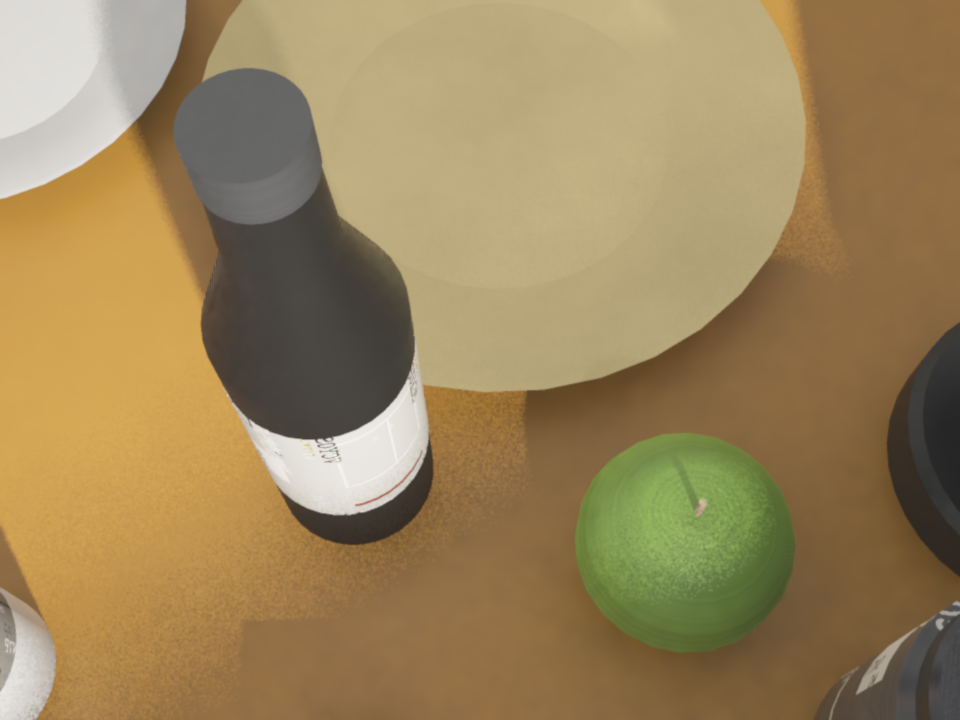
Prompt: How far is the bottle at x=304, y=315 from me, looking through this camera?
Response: Around 31 cm.

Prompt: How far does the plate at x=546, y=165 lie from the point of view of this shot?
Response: Depth: 53 cm.

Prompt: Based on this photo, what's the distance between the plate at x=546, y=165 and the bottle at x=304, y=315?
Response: Just about 24 cm.

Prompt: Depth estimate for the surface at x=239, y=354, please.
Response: Depth: 33 cm.

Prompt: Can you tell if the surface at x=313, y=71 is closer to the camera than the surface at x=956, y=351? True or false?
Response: false

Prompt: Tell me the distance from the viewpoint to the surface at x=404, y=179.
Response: It's about 52 cm away.

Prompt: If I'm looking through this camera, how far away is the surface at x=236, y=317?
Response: Roughly 32 cm from the viewpoint.

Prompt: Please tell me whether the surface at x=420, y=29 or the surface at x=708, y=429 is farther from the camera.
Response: It would be the surface at x=420, y=29.

